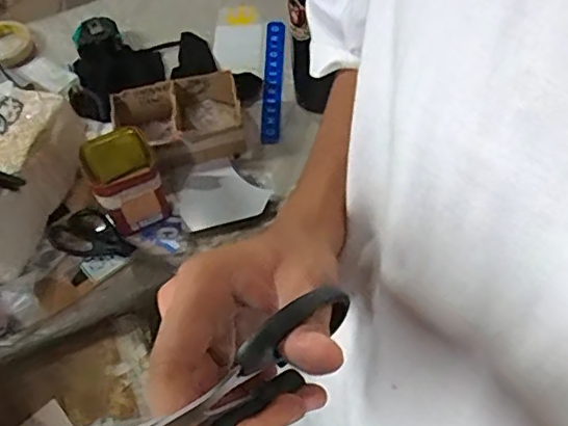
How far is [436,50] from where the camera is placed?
0.237 meters

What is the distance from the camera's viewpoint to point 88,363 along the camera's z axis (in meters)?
0.683

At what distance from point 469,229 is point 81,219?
2.054ft

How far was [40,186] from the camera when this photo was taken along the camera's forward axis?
0.718 meters

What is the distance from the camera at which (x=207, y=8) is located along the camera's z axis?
101.3 centimetres

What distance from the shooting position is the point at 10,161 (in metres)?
0.679

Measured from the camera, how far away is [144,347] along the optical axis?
0.694 metres

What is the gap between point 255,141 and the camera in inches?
32.43

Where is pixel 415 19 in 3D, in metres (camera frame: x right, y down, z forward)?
(0.056, -0.083, 0.247)

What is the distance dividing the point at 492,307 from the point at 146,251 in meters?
0.545

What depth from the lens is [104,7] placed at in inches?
40.75

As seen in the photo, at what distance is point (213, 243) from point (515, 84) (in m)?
0.555

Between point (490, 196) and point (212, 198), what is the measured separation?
1.856 ft

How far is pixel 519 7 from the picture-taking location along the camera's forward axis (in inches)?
8.02

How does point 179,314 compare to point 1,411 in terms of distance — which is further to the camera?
point 1,411

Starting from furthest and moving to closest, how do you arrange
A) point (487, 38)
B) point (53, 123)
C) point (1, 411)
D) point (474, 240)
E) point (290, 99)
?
1. point (290, 99)
2. point (53, 123)
3. point (1, 411)
4. point (474, 240)
5. point (487, 38)

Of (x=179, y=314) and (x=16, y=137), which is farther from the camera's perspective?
(x=16, y=137)

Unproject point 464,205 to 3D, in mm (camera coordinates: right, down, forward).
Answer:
(76, -3, 244)

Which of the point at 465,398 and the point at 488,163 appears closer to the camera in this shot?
the point at 488,163

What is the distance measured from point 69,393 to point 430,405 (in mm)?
504

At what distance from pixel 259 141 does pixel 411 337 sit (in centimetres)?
56.9

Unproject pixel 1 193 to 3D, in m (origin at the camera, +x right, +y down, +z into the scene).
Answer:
(-0.320, -0.022, 0.656)

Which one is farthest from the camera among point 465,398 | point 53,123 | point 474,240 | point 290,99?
point 290,99
